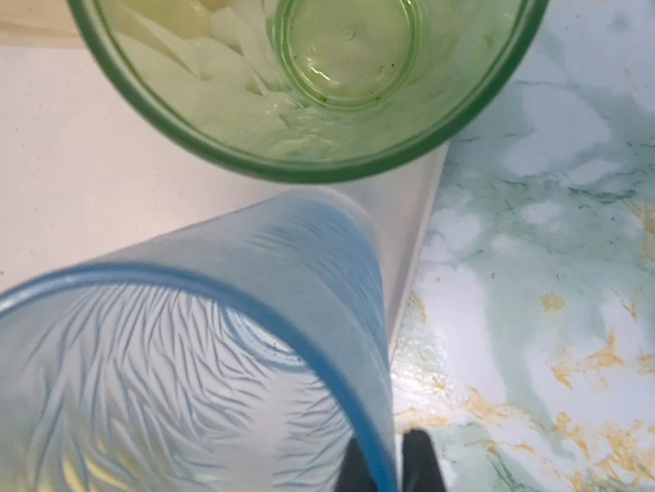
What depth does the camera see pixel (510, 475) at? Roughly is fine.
roughly 0.25 metres

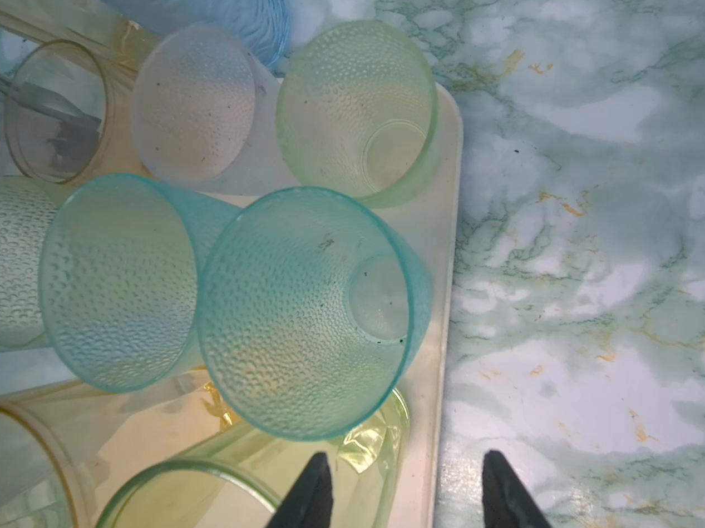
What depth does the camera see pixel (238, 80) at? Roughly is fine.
roughly 0.18 metres

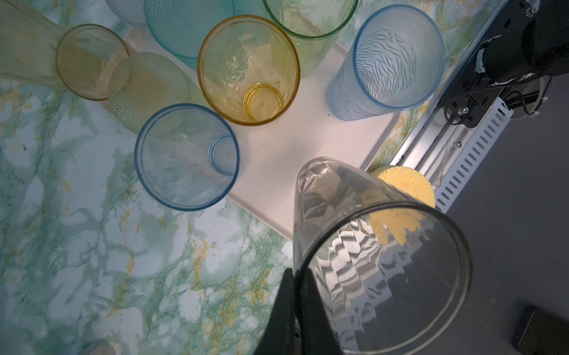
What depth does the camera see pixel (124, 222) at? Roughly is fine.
roughly 0.30 metres

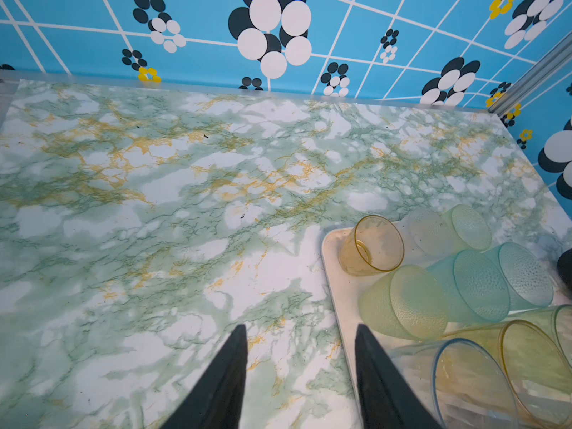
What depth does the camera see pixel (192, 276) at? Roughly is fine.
roughly 0.33 metres

